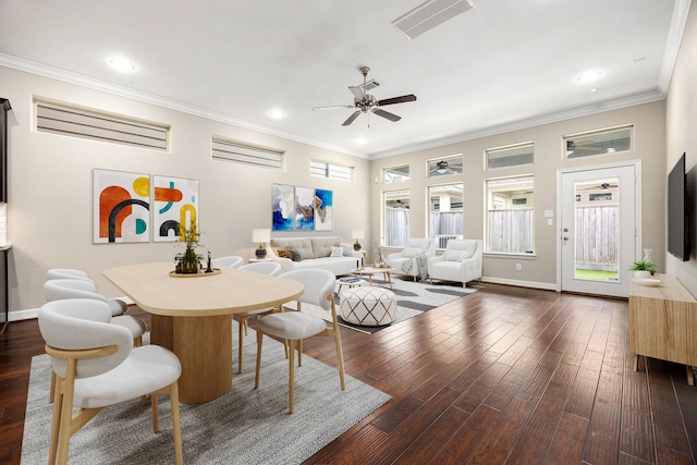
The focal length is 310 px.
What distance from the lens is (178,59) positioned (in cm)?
360

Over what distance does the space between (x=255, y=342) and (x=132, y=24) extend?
331cm

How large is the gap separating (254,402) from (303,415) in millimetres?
363

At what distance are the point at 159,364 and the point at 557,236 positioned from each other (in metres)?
6.01

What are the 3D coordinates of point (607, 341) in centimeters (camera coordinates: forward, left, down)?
(303, -256, 108)

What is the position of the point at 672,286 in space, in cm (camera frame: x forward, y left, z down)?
(287, -303, 51)

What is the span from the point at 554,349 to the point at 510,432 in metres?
1.54

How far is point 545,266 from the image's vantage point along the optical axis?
18.0 feet

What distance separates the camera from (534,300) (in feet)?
15.5

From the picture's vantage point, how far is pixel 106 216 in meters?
4.23

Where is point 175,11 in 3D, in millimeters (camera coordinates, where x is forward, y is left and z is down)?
(2812, 1585, -2029)

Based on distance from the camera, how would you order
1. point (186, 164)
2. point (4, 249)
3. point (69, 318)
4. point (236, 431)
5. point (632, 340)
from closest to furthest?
point (69, 318)
point (236, 431)
point (632, 340)
point (4, 249)
point (186, 164)

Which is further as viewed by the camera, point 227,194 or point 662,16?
point 227,194

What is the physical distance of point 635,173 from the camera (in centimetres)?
462

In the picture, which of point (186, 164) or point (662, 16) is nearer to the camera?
point (662, 16)

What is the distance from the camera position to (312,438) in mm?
1623

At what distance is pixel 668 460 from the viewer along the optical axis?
1472 millimetres

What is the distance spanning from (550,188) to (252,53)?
5.22m

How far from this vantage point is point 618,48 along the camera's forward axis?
11.1 feet

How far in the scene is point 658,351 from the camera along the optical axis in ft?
7.84

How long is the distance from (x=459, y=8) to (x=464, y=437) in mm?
3256

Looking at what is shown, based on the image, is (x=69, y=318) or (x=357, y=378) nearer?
(x=69, y=318)

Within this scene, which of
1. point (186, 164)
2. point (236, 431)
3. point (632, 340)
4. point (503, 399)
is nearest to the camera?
point (236, 431)
